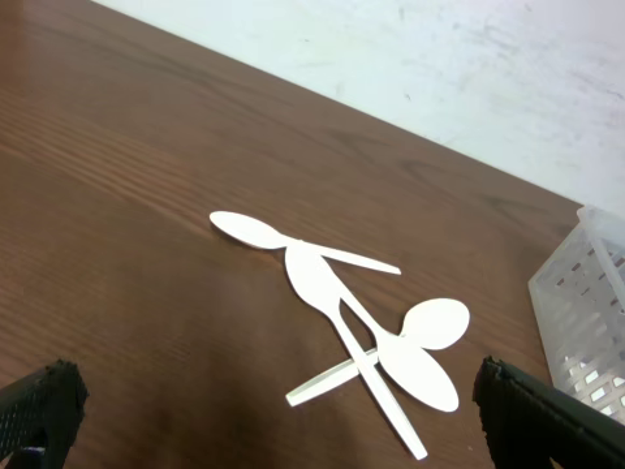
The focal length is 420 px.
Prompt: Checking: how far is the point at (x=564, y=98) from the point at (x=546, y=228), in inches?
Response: 6.5 in

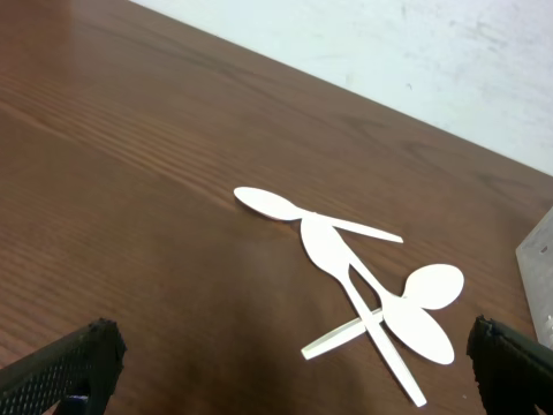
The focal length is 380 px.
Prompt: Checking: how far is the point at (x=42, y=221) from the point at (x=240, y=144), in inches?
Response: 7.9 in

